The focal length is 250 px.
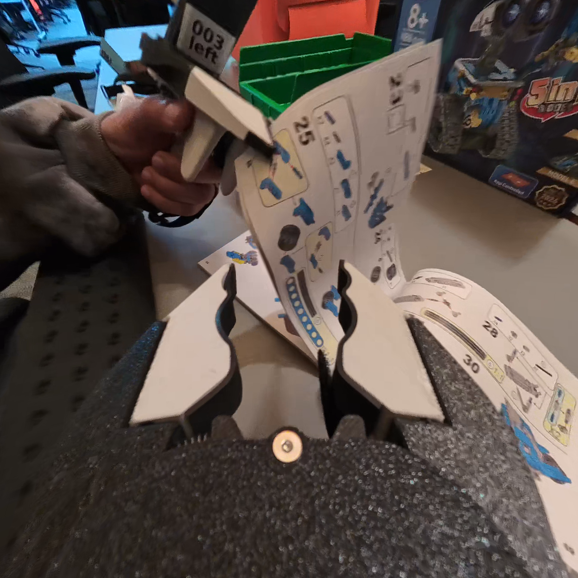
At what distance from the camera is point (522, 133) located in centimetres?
30.1

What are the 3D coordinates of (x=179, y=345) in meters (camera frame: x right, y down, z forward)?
(-0.036, 0.018, 0.081)

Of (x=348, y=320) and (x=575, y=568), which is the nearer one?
(x=348, y=320)

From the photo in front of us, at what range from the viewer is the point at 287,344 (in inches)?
8.57

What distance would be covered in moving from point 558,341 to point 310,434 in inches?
9.13

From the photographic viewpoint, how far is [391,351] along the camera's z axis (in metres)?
0.078

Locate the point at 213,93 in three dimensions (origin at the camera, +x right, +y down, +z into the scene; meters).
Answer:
(-0.039, -0.101, 0.129)

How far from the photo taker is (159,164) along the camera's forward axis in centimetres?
19.2

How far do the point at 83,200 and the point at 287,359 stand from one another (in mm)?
226

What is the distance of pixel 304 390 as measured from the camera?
0.194 meters

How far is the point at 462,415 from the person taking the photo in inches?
2.38

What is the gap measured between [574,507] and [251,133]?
286 mm

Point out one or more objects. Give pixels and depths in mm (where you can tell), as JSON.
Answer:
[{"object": "green bin", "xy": [302, 67]}, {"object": "toy box", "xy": [512, 99], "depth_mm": 293}, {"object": "open instruction booklet", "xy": [493, 351], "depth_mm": 189}]

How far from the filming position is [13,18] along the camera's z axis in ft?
11.513

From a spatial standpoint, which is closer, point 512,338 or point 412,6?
point 512,338

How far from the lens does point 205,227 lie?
31.2cm

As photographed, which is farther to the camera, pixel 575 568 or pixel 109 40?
pixel 109 40

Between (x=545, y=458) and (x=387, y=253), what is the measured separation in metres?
0.175
